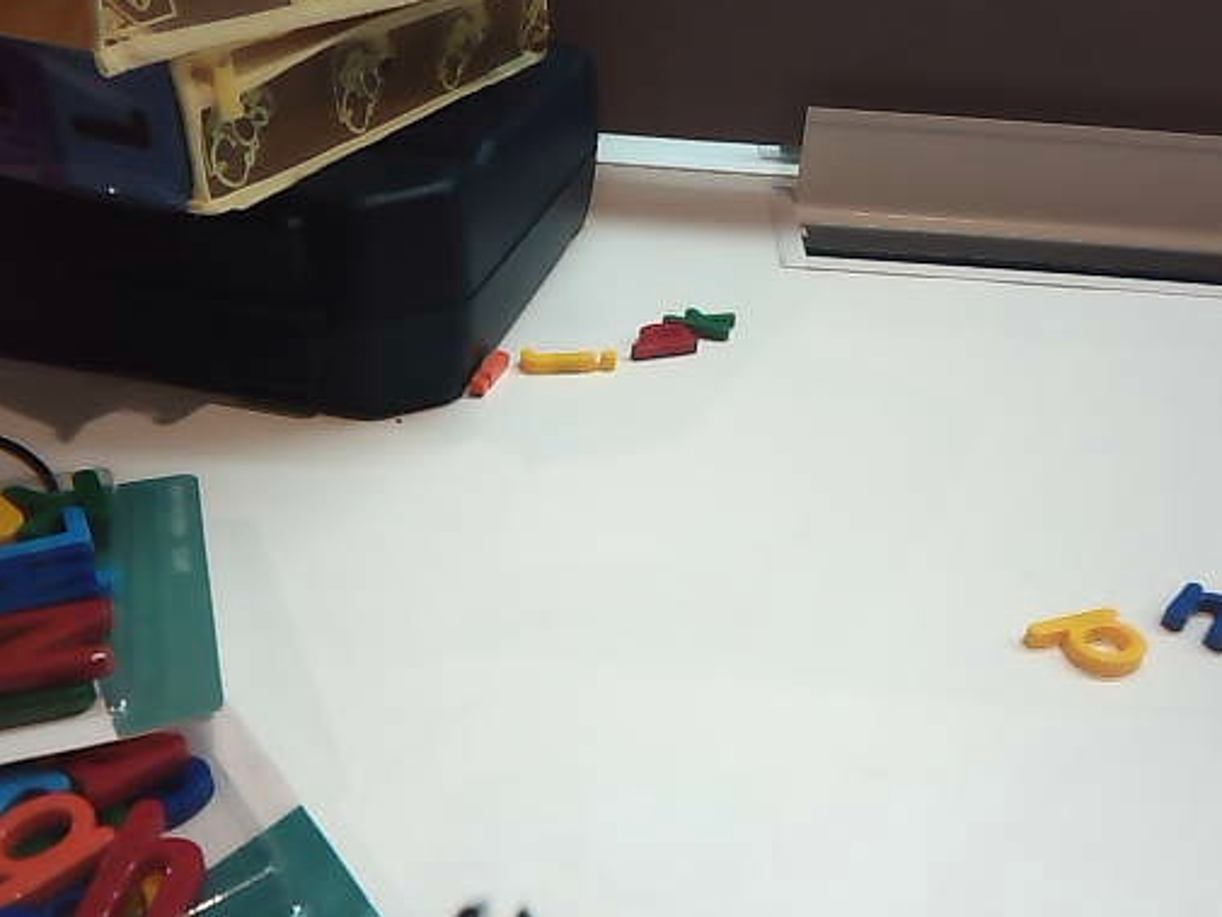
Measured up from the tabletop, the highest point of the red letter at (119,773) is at 0.025 metres.
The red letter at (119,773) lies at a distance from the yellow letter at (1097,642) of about 0.275 metres.
